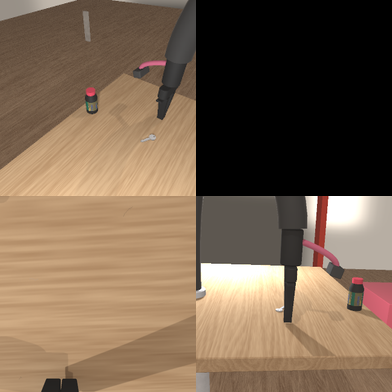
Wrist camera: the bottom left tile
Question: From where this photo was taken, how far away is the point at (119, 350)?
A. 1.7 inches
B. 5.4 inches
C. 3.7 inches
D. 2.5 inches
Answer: B. 5.4 inches

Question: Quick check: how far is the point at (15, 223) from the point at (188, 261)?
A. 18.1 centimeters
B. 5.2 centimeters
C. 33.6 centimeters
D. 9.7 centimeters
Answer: D. 9.7 centimeters

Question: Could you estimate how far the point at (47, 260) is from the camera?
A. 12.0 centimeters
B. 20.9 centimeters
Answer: A. 12.0 centimeters

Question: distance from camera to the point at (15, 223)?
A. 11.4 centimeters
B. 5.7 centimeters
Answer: A. 11.4 centimeters

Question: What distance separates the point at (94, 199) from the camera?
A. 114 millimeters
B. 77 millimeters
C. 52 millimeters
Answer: A. 114 millimeters

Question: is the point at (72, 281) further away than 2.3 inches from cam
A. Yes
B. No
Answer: A. Yes

